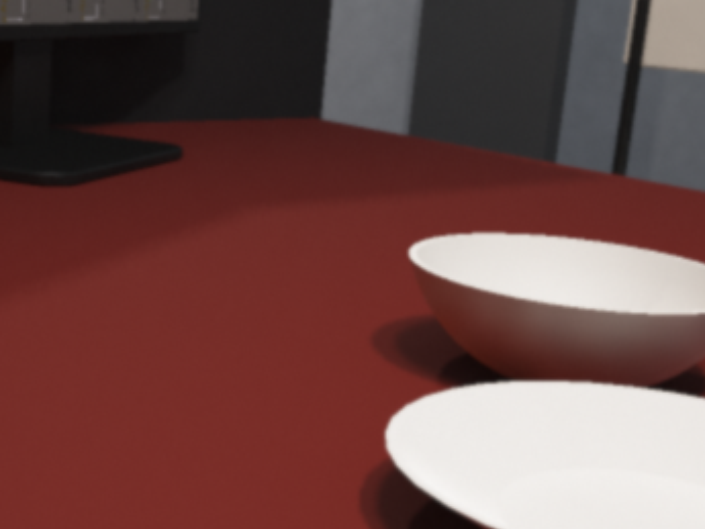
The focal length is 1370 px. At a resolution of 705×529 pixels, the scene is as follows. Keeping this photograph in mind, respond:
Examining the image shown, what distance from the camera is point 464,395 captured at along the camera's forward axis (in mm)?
478

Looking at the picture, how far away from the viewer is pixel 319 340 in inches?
24.18

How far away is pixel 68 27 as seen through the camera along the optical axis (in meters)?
1.064

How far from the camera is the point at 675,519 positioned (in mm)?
434

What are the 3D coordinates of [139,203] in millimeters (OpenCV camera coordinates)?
(-141, -41, 905)

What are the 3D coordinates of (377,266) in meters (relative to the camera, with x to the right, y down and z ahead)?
(0.014, 0.001, 0.779)

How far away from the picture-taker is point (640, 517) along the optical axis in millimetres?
433

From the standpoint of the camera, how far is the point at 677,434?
1.598 ft

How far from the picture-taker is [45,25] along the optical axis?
3.381 ft

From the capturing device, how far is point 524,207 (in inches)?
40.68

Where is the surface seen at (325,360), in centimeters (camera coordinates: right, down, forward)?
(-1.1, 4.1, 58.3)

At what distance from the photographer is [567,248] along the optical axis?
0.662m
